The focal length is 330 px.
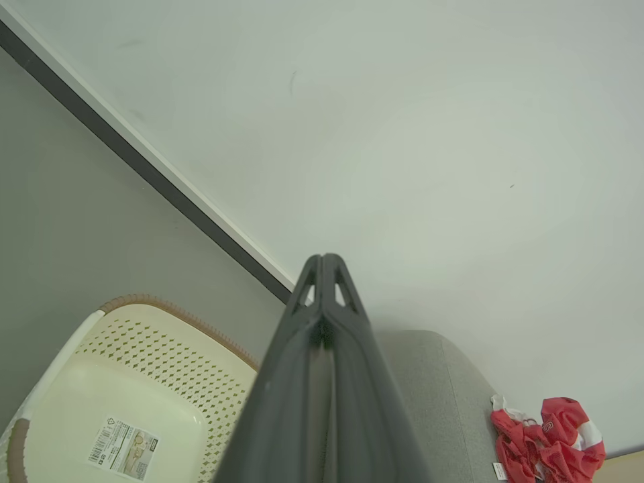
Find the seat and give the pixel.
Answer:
[445, 403]

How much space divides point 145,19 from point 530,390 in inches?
52.78

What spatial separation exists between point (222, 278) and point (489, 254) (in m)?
0.58

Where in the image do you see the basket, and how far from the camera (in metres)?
[116, 396], 0.432 metres

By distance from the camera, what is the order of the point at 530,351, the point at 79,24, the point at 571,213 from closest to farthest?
the point at 79,24 < the point at 571,213 < the point at 530,351

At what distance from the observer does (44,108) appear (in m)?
0.53

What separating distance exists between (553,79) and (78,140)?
0.79 m

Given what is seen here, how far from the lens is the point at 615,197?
61.4 centimetres

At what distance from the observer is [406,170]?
0.61 m

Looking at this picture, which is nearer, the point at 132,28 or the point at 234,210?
the point at 132,28

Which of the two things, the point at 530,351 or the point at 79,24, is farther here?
the point at 530,351

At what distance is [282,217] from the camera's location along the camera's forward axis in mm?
684

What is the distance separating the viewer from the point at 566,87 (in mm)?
512

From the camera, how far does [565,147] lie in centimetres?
56.7

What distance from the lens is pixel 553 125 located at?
1.796 ft

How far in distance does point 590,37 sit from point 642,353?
2.967 feet

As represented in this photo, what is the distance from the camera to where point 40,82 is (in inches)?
21.24

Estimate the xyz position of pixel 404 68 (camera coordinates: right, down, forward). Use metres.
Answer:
(0.129, -0.268, 0.513)

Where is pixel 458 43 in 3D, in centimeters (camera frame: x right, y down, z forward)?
(20.3, -29.4, 49.0)
